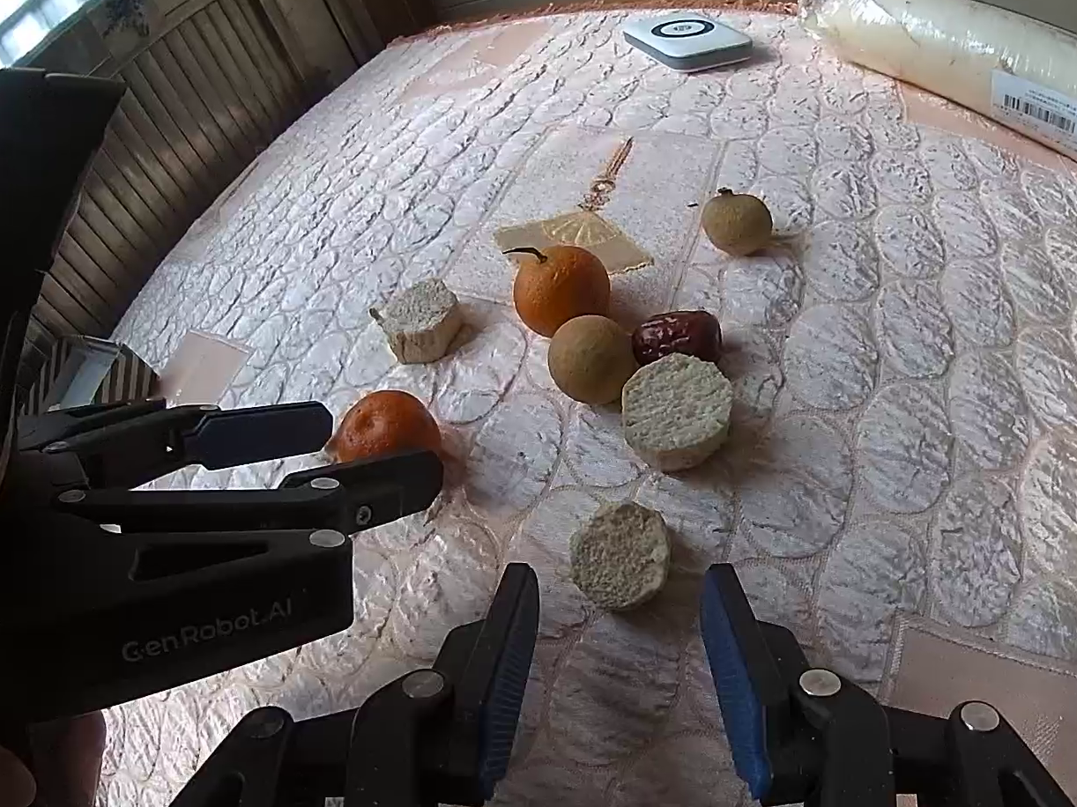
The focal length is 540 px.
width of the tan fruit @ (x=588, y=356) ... 2.6cm
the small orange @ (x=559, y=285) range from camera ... 16.7cm
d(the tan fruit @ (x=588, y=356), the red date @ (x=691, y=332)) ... 3.1cm
